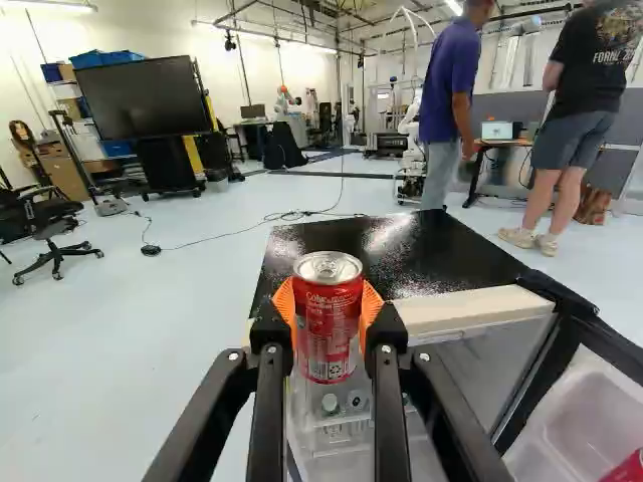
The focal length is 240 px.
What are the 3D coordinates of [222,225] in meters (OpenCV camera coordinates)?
(-1.268, -0.314, 2.821)

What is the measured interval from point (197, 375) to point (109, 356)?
559 millimetres

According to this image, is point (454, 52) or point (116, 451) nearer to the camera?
point (116, 451)

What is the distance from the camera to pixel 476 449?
0.083m

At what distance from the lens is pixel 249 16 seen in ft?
18.470

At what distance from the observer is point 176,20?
4824 millimetres

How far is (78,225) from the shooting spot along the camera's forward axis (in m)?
3.146

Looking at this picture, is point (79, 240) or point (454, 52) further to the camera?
point (79, 240)

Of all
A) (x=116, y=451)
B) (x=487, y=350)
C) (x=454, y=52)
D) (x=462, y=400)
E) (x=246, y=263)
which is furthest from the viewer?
(x=246, y=263)

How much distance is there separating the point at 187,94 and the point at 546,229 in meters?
4.478

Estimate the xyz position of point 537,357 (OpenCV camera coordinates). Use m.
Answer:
(0.332, 0.170, 0.380)

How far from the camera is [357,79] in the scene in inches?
286.07

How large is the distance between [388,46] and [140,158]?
691.0cm

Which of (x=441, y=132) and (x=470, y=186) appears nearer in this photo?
(x=441, y=132)

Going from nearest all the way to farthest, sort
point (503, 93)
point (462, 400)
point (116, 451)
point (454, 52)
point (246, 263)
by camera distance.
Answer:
point (462, 400)
point (116, 451)
point (454, 52)
point (246, 263)
point (503, 93)

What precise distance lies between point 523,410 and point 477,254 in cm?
28.7

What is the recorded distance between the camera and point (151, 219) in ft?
10.382

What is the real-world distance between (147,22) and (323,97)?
15.538 feet

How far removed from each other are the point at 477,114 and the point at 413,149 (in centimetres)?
81.2

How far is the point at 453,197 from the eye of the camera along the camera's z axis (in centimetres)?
304.7

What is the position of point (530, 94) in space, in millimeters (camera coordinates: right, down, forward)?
(2064, -1624, 2405)

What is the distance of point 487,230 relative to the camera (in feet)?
7.409

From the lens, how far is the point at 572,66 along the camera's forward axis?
4.529 feet
